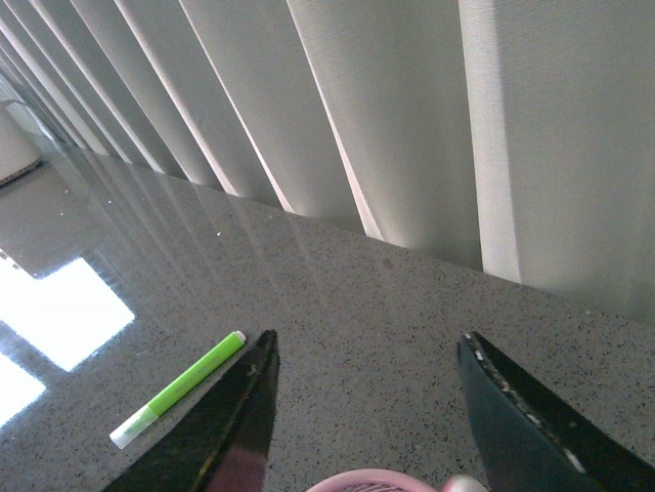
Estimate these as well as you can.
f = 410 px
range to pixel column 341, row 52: 0.33 meters.
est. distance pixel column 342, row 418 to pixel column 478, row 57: 0.25 meters.
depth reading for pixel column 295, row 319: 0.41 meters.
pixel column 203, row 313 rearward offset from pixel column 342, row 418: 0.15 meters.
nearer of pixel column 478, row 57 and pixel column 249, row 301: Pixel column 478, row 57.
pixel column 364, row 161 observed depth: 0.39 meters.
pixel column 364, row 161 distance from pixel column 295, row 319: 0.17 meters.
